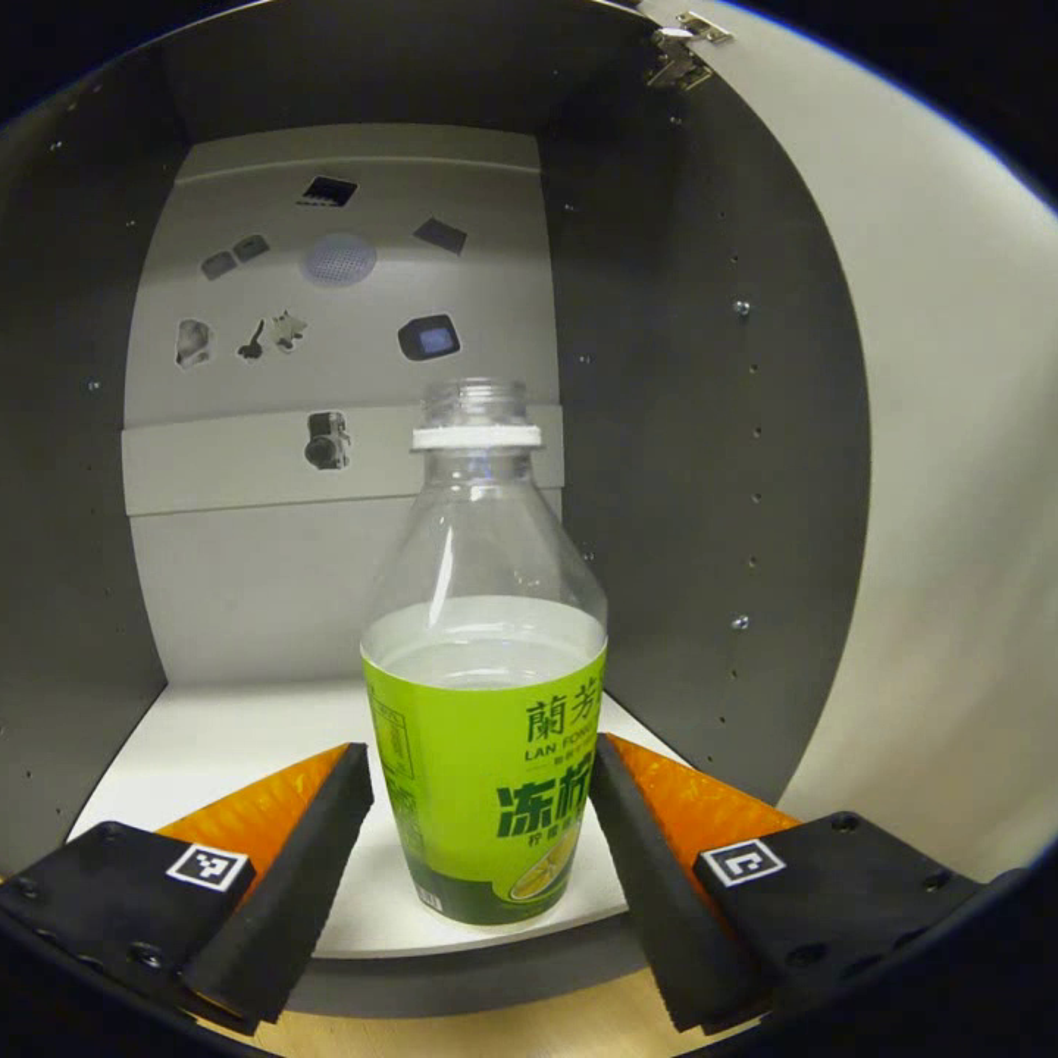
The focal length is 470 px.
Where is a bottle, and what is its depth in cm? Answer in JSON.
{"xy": [488, 614], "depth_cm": 9.7}
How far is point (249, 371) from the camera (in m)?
0.300
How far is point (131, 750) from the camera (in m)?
0.212
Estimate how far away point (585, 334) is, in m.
0.310
